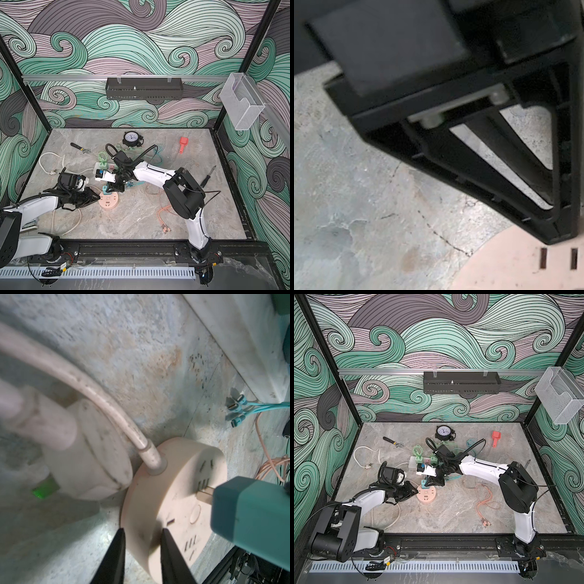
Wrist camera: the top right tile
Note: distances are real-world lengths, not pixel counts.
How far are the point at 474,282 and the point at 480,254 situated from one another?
0.035ft

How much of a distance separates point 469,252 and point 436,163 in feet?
0.265

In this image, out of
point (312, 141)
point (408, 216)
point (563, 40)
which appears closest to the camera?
point (563, 40)

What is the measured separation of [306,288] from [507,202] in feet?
0.448

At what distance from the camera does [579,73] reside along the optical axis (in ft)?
0.307

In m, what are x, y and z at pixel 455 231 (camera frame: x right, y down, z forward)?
(0.008, 0.041, 0.200)

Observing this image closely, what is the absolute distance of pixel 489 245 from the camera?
15.8 cm

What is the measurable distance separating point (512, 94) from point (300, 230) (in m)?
0.174

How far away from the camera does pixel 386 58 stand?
0.087 metres

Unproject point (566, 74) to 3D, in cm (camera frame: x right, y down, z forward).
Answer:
(3.2, -1.8, 9.6)

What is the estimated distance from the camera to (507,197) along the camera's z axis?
0.432 ft

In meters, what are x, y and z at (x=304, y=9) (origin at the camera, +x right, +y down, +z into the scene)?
(-0.022, -0.023, 0.087)

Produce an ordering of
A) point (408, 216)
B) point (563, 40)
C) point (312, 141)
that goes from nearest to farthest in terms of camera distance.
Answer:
1. point (563, 40)
2. point (408, 216)
3. point (312, 141)

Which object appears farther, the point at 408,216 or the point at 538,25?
the point at 408,216

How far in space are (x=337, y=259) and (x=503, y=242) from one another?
10.3 centimetres

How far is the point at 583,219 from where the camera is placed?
142 millimetres

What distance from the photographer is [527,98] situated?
0.101 meters

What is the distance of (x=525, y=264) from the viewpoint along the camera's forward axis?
14.8cm

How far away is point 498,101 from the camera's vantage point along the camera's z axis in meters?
0.107

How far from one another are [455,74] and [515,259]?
0.272 ft

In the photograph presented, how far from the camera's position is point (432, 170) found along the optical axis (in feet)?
0.416

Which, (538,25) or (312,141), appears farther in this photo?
(312,141)
